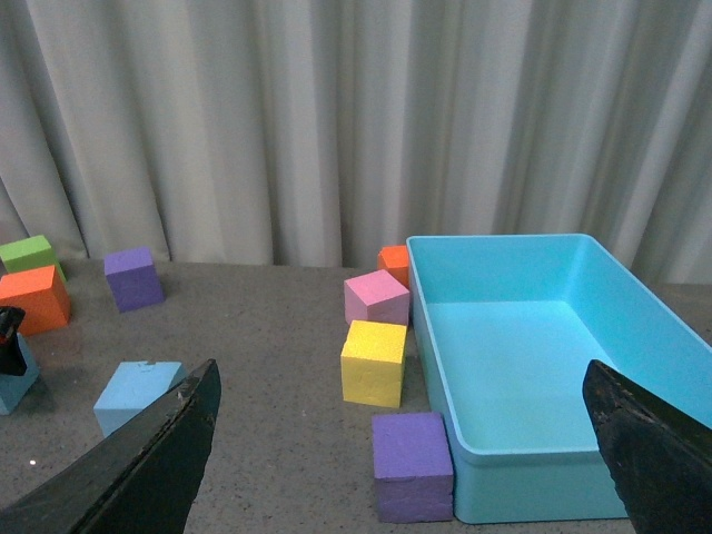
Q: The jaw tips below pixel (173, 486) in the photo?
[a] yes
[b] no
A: b
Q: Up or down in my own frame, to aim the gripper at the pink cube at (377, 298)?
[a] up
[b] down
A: b
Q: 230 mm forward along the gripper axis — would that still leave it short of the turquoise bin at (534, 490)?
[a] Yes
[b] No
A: b
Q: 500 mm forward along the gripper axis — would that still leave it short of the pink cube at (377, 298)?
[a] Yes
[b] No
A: b
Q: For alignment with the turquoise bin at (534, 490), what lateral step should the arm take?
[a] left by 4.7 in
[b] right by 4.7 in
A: b
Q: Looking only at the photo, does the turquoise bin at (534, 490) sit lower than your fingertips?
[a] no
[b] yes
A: b
